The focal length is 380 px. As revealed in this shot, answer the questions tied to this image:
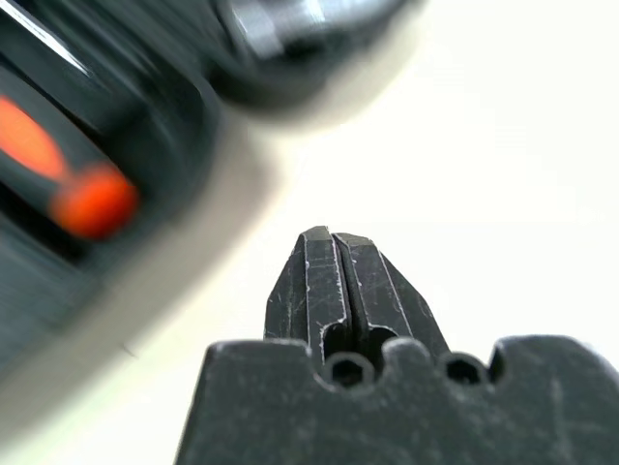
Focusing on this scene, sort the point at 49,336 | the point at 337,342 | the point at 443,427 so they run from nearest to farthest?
the point at 443,427
the point at 337,342
the point at 49,336

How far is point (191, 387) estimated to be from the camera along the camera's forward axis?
0.110m

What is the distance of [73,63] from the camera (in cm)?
12.8

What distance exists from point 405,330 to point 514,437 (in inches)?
0.87

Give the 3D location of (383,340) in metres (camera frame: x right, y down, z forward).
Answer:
(0.013, 0.018, 0.063)

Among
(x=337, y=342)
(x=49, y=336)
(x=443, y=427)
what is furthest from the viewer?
(x=49, y=336)

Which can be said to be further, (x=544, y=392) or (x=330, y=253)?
(x=330, y=253)

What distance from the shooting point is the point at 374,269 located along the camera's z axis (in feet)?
0.241

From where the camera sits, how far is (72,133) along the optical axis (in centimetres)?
11.6

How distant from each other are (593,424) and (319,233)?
5.7 cm

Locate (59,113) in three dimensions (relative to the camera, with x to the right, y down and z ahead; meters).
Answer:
(-0.077, -0.037, 0.118)

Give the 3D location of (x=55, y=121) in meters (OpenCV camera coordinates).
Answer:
(-0.077, -0.034, 0.116)

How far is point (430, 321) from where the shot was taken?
64 mm

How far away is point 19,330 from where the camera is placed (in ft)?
0.337

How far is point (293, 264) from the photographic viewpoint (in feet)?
0.259

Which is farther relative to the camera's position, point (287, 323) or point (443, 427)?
point (287, 323)

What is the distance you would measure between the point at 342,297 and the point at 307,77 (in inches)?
3.99

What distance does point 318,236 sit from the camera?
3.32 inches

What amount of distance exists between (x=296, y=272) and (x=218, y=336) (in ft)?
0.177

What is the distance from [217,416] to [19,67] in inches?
5.41

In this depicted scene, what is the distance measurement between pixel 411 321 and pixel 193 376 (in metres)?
0.075

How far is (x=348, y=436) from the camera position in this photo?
43mm
